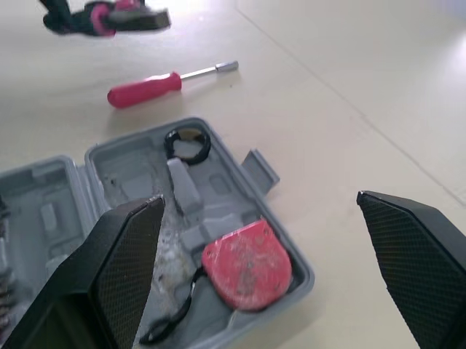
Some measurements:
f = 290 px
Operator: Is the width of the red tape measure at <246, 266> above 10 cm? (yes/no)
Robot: no
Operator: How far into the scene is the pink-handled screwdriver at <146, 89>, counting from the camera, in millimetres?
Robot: Estimated at 333 mm.
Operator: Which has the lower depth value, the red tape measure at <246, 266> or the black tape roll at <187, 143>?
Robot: The closer one is the red tape measure.
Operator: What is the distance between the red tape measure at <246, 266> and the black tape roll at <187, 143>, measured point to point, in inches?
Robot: My estimate is 5.5 in.
